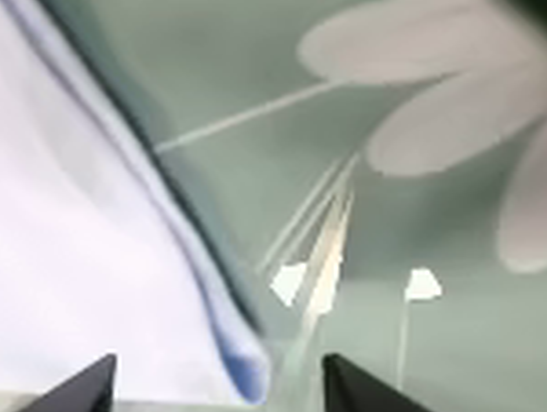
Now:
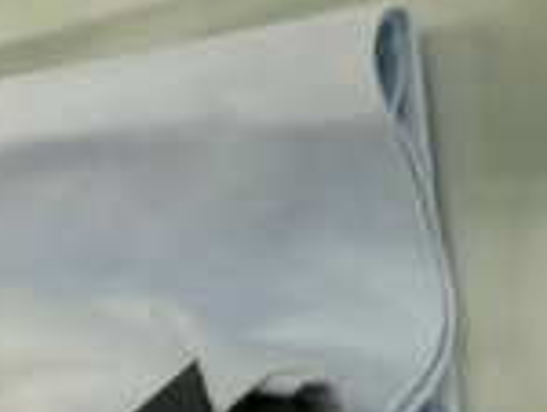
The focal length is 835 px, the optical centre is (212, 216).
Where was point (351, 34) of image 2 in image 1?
out of view
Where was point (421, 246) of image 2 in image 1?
out of view
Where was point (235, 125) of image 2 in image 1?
out of view
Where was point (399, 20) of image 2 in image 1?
out of view
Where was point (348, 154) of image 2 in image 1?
out of view
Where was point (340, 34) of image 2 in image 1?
out of view
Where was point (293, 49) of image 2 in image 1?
out of view
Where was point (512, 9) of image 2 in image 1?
out of view
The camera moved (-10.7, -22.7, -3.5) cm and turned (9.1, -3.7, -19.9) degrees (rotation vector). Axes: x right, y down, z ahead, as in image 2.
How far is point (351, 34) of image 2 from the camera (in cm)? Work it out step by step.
Match in image 1: out of view, so can't triangulate
Estimated depth ≈ 18.5 cm
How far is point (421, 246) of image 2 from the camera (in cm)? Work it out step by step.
Match in image 1: out of view, so can't triangulate
Estimated depth ≈ 19.0 cm
